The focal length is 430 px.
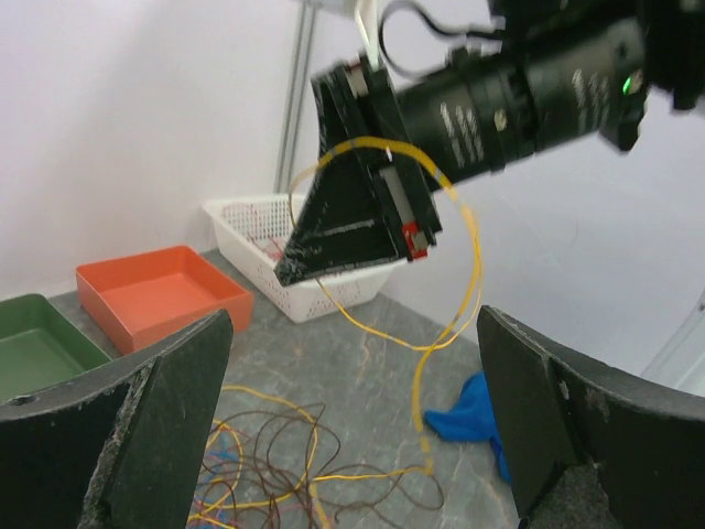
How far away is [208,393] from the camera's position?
126mm

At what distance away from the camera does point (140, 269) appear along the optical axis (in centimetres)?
71.7

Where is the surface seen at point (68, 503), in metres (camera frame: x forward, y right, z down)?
(0.067, -0.045, 0.037)

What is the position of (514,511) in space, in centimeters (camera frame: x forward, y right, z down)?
(50.0, 18.3, 28.8)

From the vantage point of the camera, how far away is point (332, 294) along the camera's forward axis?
2.346 feet

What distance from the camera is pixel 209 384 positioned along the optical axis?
0.127m

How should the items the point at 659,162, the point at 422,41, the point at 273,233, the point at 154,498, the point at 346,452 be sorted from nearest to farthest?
the point at 154,498 < the point at 346,452 < the point at 659,162 < the point at 422,41 < the point at 273,233

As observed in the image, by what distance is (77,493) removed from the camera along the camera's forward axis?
0.068 meters

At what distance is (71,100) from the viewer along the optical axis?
23.32 inches

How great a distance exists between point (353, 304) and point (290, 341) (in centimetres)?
16.1

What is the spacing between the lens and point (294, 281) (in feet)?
0.848

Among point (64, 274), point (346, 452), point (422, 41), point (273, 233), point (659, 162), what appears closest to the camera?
point (346, 452)

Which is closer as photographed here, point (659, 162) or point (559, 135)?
point (559, 135)

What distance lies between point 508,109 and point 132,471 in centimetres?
19.3

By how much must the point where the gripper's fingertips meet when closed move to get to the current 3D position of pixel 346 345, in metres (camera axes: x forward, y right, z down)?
(0.561, -0.019, 0.112)

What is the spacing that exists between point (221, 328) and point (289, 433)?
43.6 cm

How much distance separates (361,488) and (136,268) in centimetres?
50.2

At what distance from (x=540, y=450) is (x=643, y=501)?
34 mm

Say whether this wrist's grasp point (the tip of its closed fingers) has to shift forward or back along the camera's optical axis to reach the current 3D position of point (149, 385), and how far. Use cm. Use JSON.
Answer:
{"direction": "back", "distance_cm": 5.9}

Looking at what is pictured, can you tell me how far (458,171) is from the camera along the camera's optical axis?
21.0 centimetres

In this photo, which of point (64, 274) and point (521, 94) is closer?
point (521, 94)

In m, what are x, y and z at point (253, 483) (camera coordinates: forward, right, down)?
(0.462, -0.113, 0.234)

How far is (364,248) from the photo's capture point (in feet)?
0.796

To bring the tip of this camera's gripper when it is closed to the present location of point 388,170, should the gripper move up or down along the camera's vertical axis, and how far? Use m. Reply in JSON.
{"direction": "up", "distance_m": 0.064}

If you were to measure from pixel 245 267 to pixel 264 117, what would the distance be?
12.77 inches

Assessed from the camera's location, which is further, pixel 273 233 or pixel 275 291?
pixel 273 233

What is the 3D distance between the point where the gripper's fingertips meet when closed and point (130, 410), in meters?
0.079
